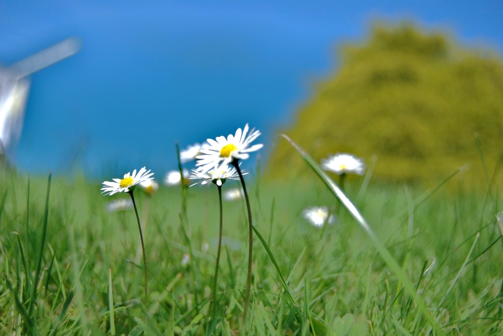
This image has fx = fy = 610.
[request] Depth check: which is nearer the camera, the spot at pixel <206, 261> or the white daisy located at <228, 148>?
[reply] the white daisy located at <228, 148>
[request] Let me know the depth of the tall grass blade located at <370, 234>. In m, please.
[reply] I'd say 0.194m.
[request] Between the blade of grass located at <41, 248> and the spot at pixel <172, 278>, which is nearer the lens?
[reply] Going with the blade of grass located at <41, 248>.
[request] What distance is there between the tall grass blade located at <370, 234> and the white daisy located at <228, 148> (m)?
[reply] The distance is about 0.062m.
